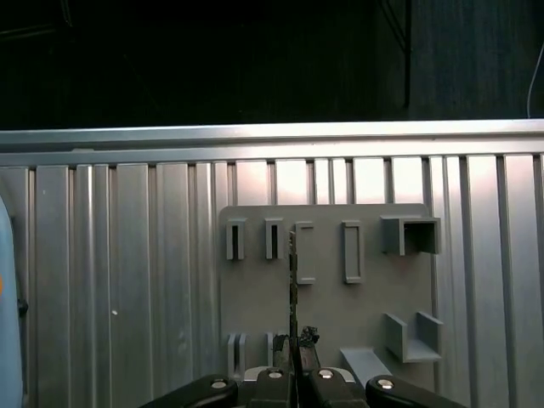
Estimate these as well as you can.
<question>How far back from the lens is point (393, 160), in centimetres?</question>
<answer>roughly 34.2 centimetres</answer>
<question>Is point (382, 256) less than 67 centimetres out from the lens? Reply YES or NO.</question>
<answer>YES</answer>
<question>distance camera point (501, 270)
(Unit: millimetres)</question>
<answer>roughly 341 millimetres</answer>
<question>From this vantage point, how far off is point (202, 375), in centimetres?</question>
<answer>roughly 32.8 centimetres</answer>
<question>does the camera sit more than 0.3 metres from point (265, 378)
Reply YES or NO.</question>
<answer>NO</answer>
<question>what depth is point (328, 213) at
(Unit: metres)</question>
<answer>roughly 0.331 metres</answer>
